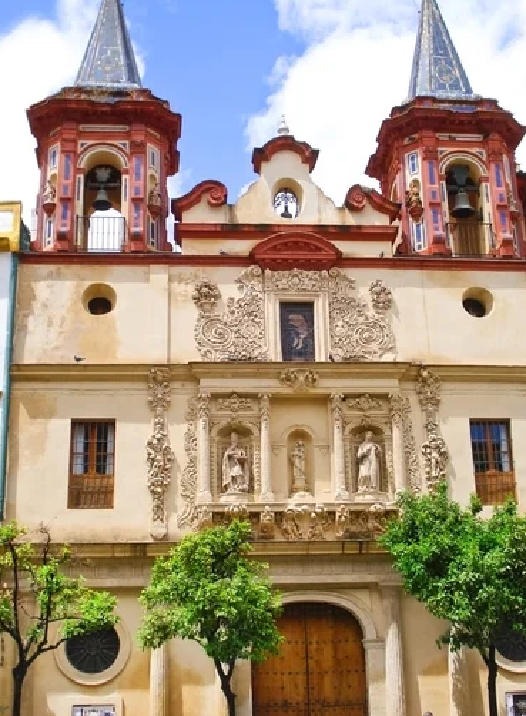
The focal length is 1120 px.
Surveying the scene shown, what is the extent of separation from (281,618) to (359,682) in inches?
80.4

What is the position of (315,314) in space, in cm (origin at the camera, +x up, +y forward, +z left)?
(98, 2518, -119)

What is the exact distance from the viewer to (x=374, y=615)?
909 inches

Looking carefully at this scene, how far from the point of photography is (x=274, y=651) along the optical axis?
19737 mm

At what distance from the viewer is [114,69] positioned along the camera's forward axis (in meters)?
28.5

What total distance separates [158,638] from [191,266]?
9.02 m

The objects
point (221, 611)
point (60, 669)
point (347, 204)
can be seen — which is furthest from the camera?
point (347, 204)

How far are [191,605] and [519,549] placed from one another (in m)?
6.08

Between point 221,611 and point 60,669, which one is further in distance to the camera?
point 60,669

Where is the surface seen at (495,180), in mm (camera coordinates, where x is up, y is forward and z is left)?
(4326, 27115, -5664)

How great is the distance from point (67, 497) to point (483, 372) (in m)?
9.46

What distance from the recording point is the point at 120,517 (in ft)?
76.5

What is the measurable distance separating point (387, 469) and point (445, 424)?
1.70m

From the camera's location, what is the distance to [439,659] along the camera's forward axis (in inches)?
902

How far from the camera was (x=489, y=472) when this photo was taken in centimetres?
2451

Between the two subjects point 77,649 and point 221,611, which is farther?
point 77,649

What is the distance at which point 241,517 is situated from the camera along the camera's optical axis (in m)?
23.2

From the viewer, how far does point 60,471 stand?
77.2ft

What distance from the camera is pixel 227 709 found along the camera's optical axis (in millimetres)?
21771

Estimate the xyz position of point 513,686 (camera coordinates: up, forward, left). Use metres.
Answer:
(-6.71, 22.87, -5.12)

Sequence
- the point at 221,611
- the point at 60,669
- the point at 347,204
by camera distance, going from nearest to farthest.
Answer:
the point at 221,611, the point at 60,669, the point at 347,204

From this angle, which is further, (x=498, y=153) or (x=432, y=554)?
(x=498, y=153)

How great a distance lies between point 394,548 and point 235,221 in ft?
28.4
